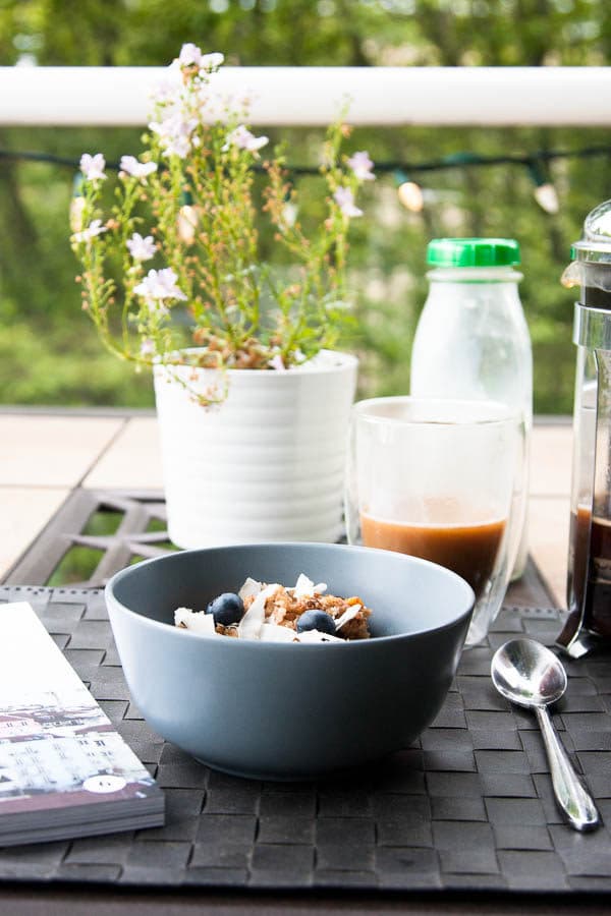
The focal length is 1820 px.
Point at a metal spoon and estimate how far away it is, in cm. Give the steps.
Pixel: (538, 692)
Edges: (513, 639), (587, 828)
Apparent size = √((587 − 513)² + (828 − 639)²) = 203 px
Real size ≈ 9.6 cm
Depth = focal length × real size ÷ apparent size = 1820 × 9.6 ÷ 203 = 86.1 cm
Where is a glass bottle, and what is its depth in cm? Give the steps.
Pixel: (476, 336)
Edges: (457, 238), (521, 571)
Apparent size = √((521 − 457)² + (571 − 238)²) = 339 px
Real size ≈ 19.6 cm
Depth = focal length × real size ÷ apparent size = 1820 × 19.6 ÷ 339 = 105.2 cm
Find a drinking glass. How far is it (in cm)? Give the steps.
Pixel: (441, 489)
Edges: (384, 399), (504, 592)
Apparent size = √((504 − 384)² + (592 − 399)²) = 227 px
Real size ≈ 11.9 cm
Depth = focal length × real size ÷ apparent size = 1820 × 11.9 ÷ 227 = 95.4 cm
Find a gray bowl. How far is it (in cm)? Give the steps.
Pixel: (289, 678)
Edges: (121, 660), (457, 656)
Apparent size = √((457 − 121)² + (660 − 656)²) = 336 px
Real size ≈ 14.1 cm
Depth = focal length × real size ÷ apparent size = 1820 × 14.1 ÷ 336 = 76.4 cm
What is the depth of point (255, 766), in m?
0.759
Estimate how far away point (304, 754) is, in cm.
75.3
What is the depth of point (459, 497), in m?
0.948
